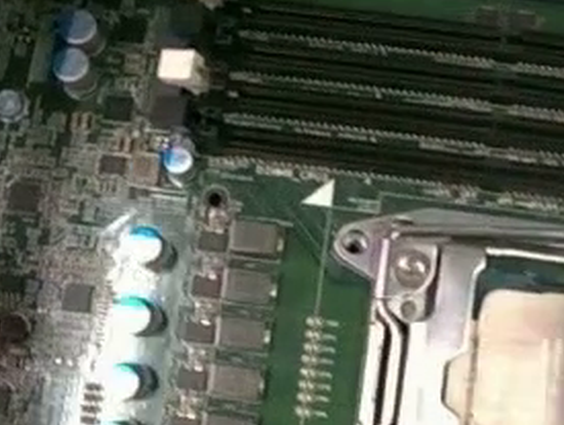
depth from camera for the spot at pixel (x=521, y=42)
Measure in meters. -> The spot at pixel (x=521, y=42) sits about 0.186 meters away.
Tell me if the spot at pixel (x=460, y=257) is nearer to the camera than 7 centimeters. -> No.
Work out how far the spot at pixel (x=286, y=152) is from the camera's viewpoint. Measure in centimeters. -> It's 18.7 centimeters away.
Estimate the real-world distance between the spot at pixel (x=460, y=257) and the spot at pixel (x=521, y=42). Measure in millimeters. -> It's about 53 millimeters.
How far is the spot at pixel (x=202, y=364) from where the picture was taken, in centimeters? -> Estimated at 17.7 centimeters.
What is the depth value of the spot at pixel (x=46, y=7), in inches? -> Its depth is about 7.8 inches.
